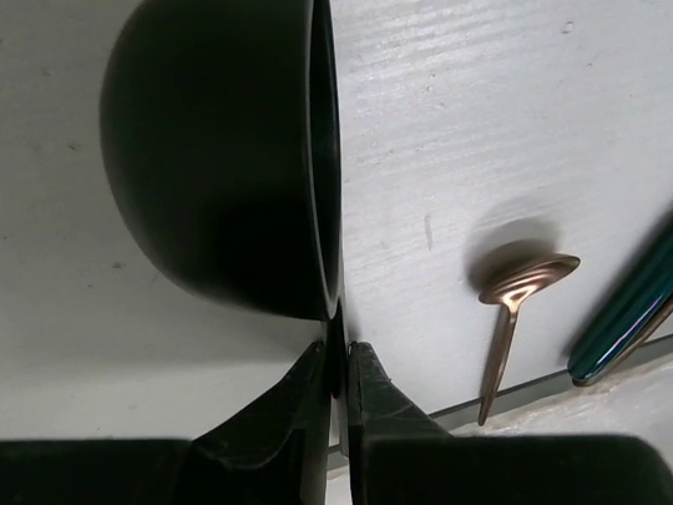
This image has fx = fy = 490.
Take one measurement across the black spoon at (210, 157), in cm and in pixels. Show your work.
Actual size ≈ 4.2 cm
Endpoints: (102, 157), (339, 157)
Size in pixels = 339 − 102 = 237 px
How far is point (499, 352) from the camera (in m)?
0.174
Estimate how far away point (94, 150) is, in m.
0.083
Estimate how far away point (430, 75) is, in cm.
9.0
